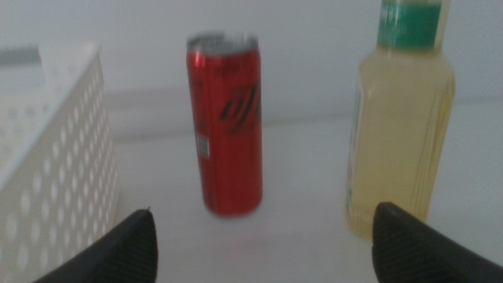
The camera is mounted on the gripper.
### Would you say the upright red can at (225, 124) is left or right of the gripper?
left

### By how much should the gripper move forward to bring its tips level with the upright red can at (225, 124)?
15.7 cm

